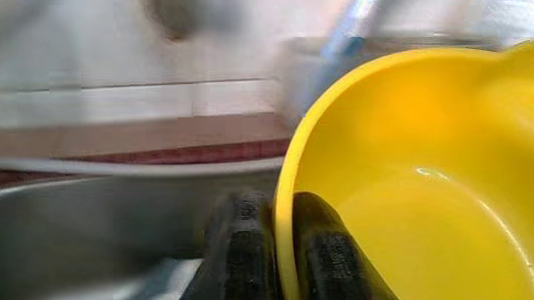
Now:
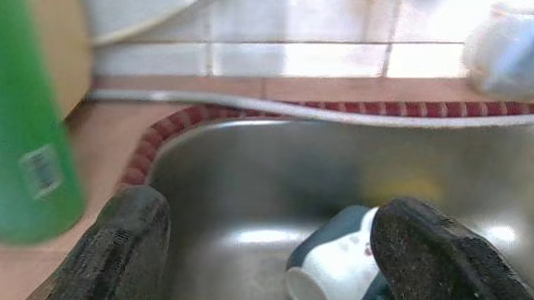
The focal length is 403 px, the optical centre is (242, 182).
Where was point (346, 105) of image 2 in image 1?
[146, 156]
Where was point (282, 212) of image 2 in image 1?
[99, 272]
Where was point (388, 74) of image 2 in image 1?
[202, 113]
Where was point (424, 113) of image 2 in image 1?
[226, 156]
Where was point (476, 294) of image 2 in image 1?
on the gripper
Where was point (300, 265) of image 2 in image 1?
out of view
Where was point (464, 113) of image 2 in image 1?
[268, 152]
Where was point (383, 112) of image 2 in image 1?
[184, 160]
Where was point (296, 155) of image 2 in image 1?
[100, 212]
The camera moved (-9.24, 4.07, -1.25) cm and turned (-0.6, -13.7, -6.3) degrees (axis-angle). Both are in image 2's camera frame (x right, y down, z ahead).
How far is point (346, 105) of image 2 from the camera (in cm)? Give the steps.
In image 1: (146, 156)
Lens distortion: small
Without the rotation = (146, 156) rotated by (0.6, 13.7, 6.3) degrees = (247, 148)
Parallax in x = 247 - 346 = -99 px
Pixels from centre = 247 - 242 = 5 px
Depth = (focal length * move right - pixels from centre * move ahead) / parallax = (403 * (-9.24) - 5 * (-1.25)) / (-99) = (-3723.72 - (-6.25)) / (-99) = -3717.47 / (-99) = 37.6 cm
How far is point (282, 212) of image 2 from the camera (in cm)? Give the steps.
In image 1: (99, 272)
Lens distortion: small
Without the rotation = (99, 272) rotated by (0.6, 13.7, 6.3) degrees = (193, 253)
Parallax in x = 193 - 282 = -89 px
Pixels from centre = 193 - 242 = -49 px
Depth = (focal length * move right - pixels from centre * move ahead) / parallax = (403 * (-9.24) - (-49) * (-1.25)) / (-89) = (-3723.72 - 61.25) / (-89) = -3784.97 / (-89) = 42.5 cm
